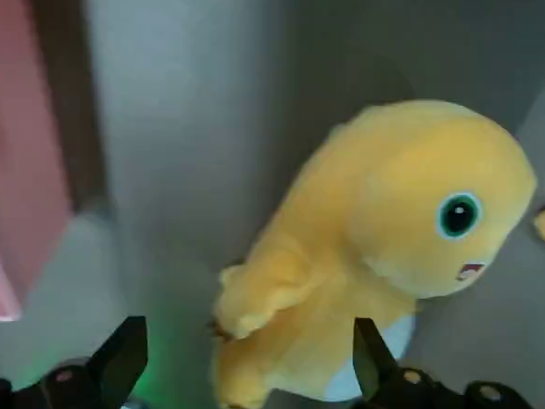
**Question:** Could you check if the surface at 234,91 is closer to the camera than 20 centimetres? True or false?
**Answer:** false

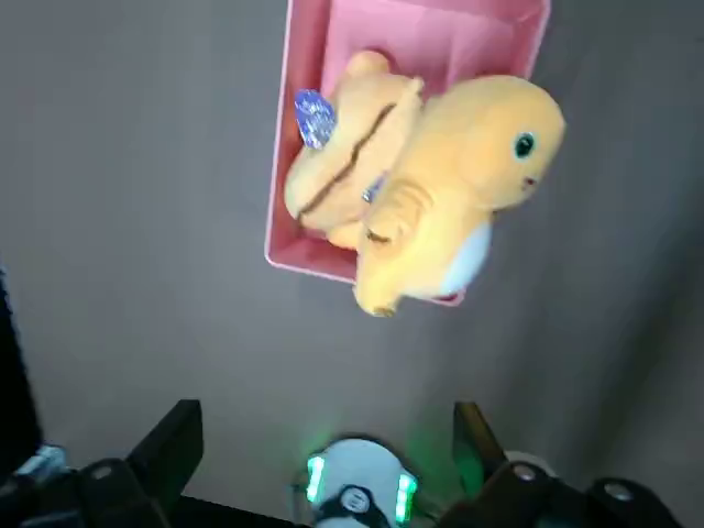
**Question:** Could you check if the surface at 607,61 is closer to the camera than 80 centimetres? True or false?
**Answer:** true

